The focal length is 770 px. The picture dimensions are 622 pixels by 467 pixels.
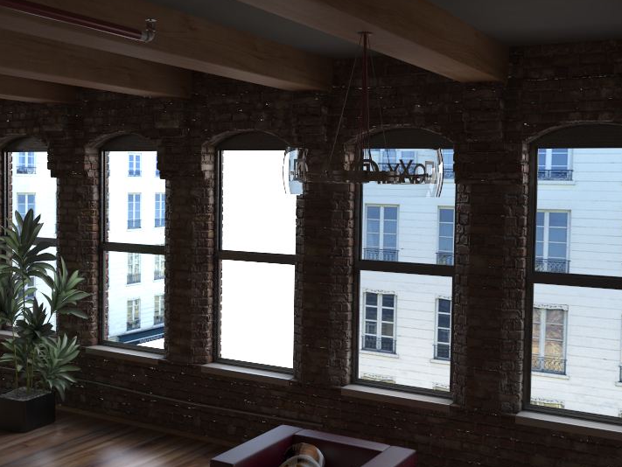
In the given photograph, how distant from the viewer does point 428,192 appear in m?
3.64

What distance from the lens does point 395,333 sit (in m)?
6.35

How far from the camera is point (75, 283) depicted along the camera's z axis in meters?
7.51

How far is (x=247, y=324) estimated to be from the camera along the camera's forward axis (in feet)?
23.4

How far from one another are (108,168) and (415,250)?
3442 millimetres

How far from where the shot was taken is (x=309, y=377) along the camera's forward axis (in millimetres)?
6599

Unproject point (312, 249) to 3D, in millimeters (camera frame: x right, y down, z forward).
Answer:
(16, 135, 6526)

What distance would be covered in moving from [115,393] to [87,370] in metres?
0.43

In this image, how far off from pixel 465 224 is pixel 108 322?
4.02 m

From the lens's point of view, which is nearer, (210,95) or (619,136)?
(619,136)

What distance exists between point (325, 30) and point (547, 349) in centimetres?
317

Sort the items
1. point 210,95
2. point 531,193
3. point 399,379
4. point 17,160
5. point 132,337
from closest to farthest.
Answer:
point 531,193 → point 399,379 → point 210,95 → point 132,337 → point 17,160

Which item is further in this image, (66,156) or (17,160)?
(17,160)

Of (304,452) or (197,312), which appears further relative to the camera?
(197,312)

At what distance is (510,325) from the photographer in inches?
225

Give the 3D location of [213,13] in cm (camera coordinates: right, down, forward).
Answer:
(-59, -133, 470)

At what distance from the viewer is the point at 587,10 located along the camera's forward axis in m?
4.33

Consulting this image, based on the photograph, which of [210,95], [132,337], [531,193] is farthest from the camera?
[132,337]

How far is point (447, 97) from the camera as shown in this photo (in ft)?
19.0

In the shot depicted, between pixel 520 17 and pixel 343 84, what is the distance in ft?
6.39

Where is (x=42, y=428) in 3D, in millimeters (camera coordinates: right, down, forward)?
(-2546, 1855, 7532)

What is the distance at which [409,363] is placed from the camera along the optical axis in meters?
6.30

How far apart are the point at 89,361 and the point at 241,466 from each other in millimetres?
3420
